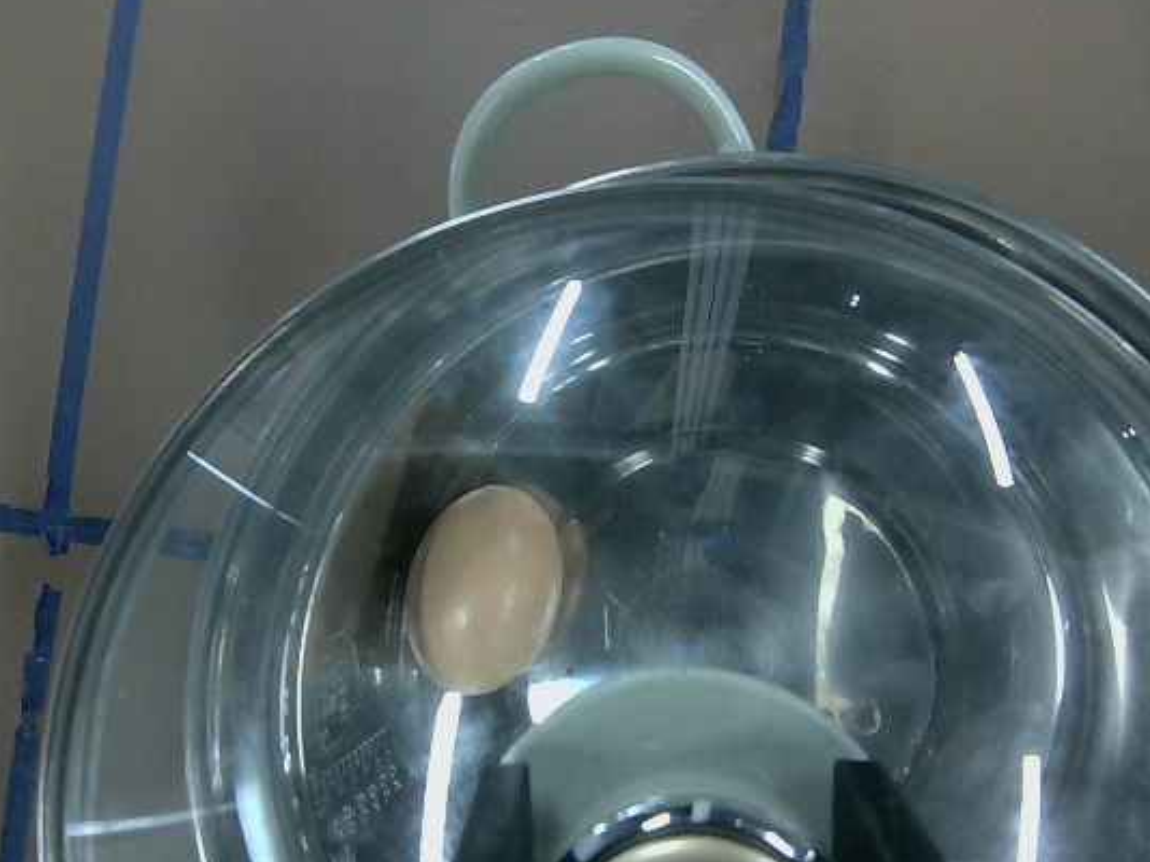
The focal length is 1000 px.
To help someone find the egg at [487, 589], should I tell them to look left of the lid in the image?
[a] no
[b] yes
[b]

If the camera pans right, will the lid drift toward the middle of the frame?
[a] no
[b] yes
[b]

